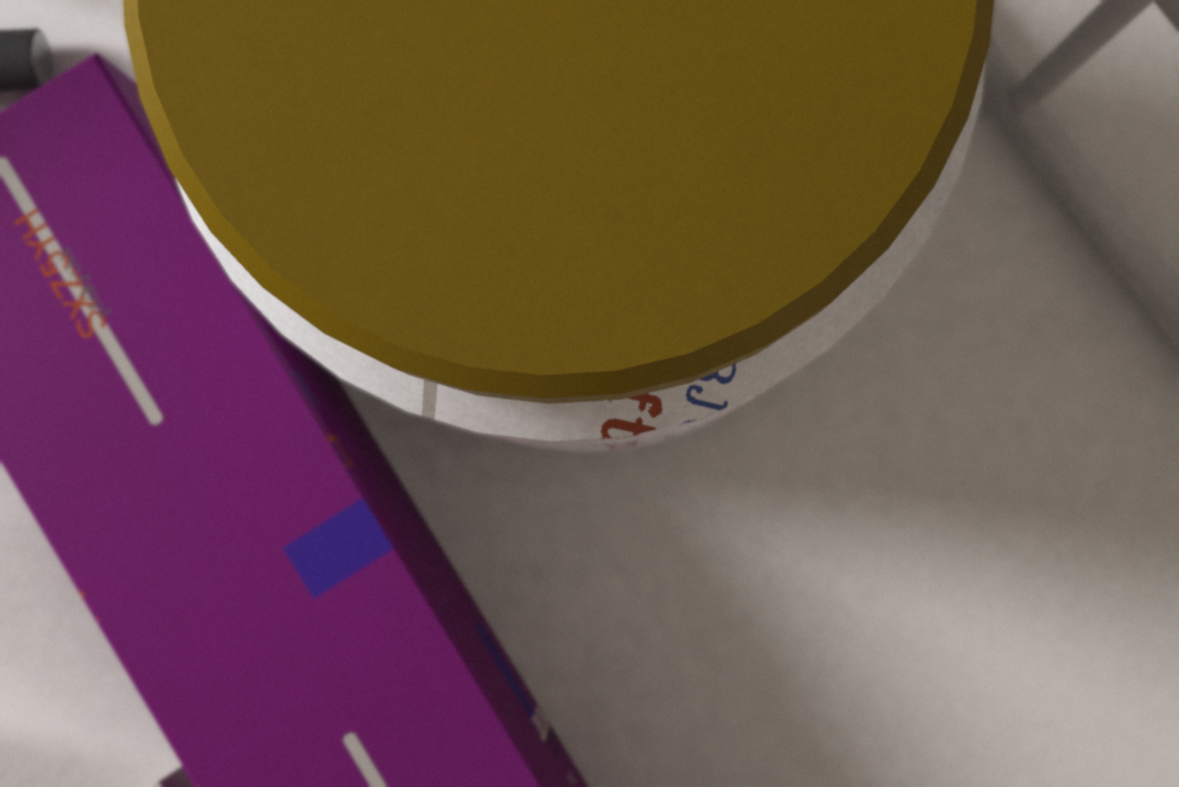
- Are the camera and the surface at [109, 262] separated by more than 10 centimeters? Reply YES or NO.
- YES
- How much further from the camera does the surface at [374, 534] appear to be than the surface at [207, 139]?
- My estimate is 8.3 centimeters.
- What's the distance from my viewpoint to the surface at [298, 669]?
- It's about 21.8 centimeters away.
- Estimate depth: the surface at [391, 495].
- The depth is 24.0 centimeters.
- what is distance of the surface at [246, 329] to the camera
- Its depth is about 22.1 centimeters.
